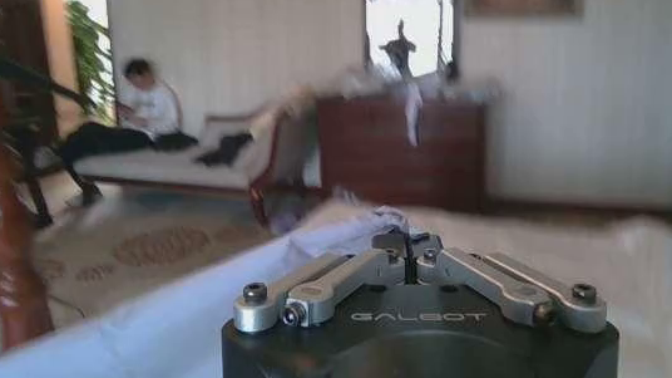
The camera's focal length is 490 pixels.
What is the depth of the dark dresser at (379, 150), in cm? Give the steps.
Actual size ≈ 115.0 cm
Edges: (320, 147), (485, 157)
Apparent size = √((485 - 320)² + (157 - 147)²) = 165 px
Depth = focal length · actual size / apparent size = 490 · 115.0 / 165 = 341.5 cm
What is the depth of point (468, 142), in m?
3.23
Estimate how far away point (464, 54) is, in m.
3.61
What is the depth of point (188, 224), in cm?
348.5
